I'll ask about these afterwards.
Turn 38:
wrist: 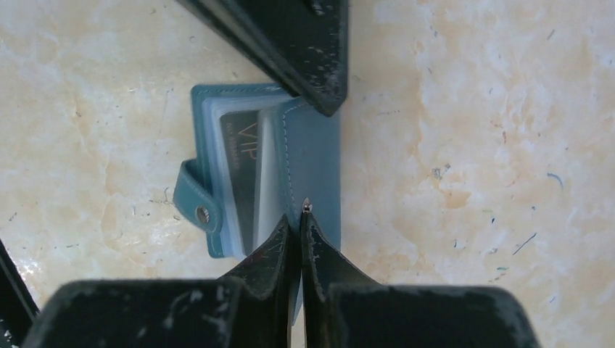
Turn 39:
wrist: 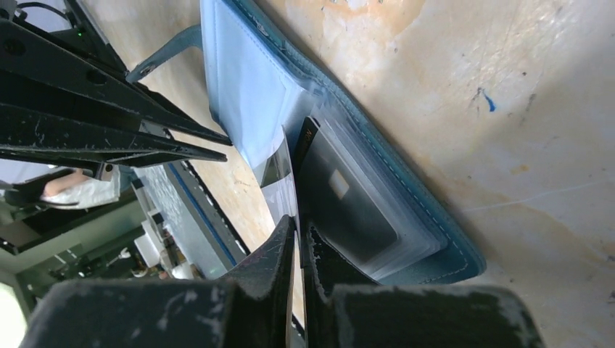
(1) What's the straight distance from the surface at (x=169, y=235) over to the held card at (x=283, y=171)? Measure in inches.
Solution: It comes to 34.2 inches.
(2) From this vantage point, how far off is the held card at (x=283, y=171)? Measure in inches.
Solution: Estimated at 5.8 inches.
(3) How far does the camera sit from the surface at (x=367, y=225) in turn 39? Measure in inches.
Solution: The camera is 4.6 inches from the surface at (x=367, y=225) in turn 39.
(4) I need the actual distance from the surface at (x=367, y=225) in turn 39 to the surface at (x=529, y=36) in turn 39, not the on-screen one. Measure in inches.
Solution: About 2.9 inches, straight-line.
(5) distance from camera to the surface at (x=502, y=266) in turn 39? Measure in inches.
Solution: I'd estimate 3.7 inches.
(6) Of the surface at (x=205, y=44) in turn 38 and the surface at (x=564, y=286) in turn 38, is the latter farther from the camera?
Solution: yes
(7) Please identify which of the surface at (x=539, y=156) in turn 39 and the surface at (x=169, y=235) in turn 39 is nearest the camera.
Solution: The surface at (x=539, y=156) in turn 39, I think.
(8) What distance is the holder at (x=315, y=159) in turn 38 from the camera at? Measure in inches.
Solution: Looks like 6.4 inches.
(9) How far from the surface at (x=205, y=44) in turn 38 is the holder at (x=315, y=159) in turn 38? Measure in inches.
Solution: The distance is about 3.5 inches.
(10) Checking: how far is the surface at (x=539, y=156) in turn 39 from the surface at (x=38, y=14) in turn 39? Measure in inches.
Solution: approx 26.5 inches
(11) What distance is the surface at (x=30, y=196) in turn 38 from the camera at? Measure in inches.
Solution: 6.7 inches, roughly.
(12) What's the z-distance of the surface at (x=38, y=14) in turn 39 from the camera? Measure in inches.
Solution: The depth is 19.0 inches.
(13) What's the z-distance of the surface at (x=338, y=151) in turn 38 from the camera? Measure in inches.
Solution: I'd estimate 7.6 inches.
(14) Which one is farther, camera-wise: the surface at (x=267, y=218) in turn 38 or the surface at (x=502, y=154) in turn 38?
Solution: The surface at (x=502, y=154) in turn 38 is farther.
